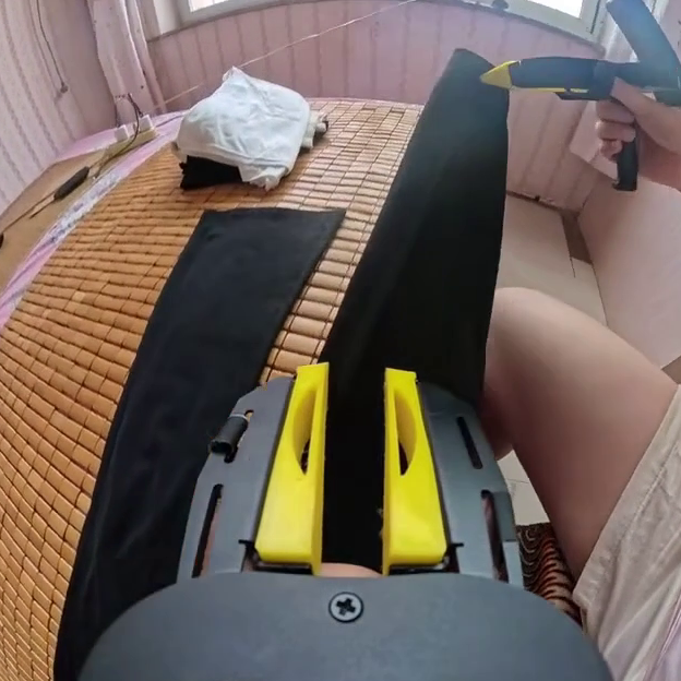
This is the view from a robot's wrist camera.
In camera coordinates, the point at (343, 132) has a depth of 58 cm.
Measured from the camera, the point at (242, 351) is 30 cm away.
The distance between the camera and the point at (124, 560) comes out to 19 cm.
